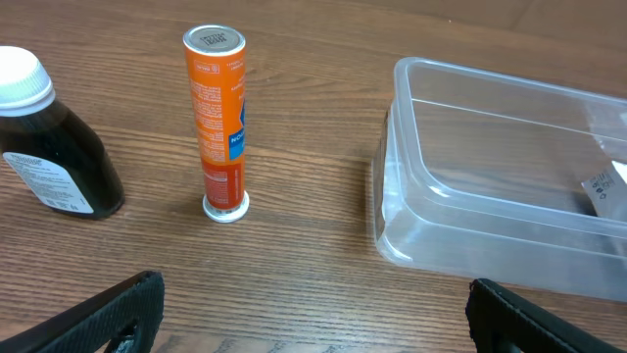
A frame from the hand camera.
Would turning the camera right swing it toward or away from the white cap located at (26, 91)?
away from
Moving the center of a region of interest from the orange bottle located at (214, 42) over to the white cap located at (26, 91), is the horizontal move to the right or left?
left
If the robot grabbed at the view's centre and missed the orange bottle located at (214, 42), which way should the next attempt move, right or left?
left
